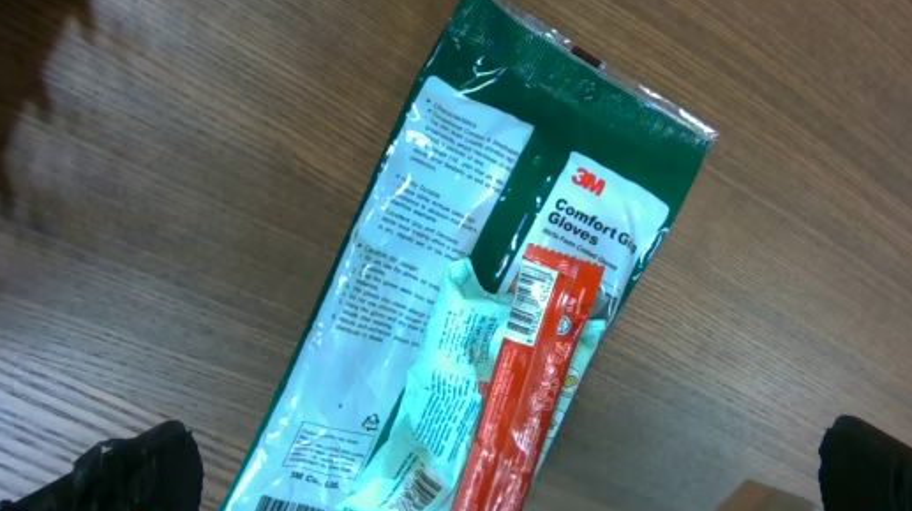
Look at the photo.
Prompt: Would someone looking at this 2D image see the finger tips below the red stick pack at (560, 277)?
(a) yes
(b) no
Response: (a)

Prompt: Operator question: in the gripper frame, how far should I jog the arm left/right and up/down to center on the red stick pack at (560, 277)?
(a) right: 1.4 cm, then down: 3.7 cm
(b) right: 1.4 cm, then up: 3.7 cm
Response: (a)

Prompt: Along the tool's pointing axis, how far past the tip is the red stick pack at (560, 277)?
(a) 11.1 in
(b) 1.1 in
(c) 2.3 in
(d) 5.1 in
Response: (d)

